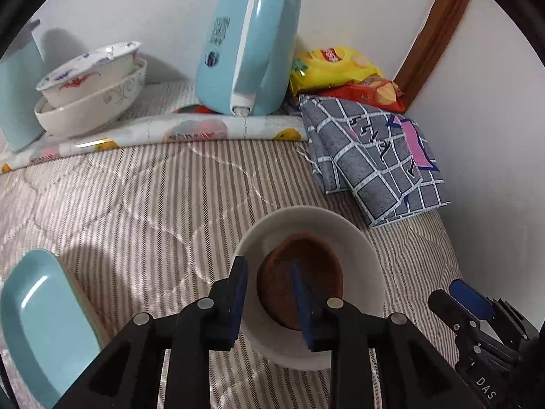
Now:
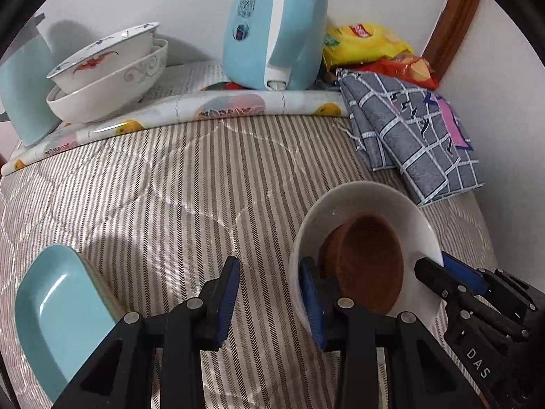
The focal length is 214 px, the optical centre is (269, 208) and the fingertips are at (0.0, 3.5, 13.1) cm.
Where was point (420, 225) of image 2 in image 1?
[362, 248]
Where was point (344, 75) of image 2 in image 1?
[305, 102]
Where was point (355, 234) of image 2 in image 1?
[293, 255]
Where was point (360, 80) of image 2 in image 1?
[320, 106]
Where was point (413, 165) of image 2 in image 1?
[364, 189]
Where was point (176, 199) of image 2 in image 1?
[143, 216]
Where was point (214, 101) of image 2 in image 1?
[182, 125]
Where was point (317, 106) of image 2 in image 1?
[278, 131]
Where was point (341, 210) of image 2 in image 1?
[281, 231]
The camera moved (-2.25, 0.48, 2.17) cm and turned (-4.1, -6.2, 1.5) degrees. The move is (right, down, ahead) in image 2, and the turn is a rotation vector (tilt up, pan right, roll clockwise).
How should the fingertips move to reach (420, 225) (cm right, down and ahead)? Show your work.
Same point in image 1: (362, 248)
Lens distortion: too large to triangulate
Depth by eye ~ 13.6 cm
Right of the camera ~ 11.8 cm
Down from the camera ~ 1.3 cm
From the fingertips = (right, down, depth) - fingertips = (11.8, 1.3, 13.6) - (0.0, 3.5, 13.1) = (11.8, -2.2, 0.5) cm
Would the fingertips close on that exact spot? no
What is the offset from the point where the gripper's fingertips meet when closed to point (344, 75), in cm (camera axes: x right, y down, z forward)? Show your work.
Same point in image 1: (305, 102)
Lens distortion: too large to triangulate
Depth by eye ~ 21.2 cm
Right of the camera ~ 9.2 cm
Down from the camera ~ -16.2 cm
From the fingertips = (right, down, depth) - fingertips = (9.2, -16.2, 21.2) - (0.0, 3.5, 13.1) = (9.2, -19.7, 8.1) cm
Would the fingertips close on that exact spot? no
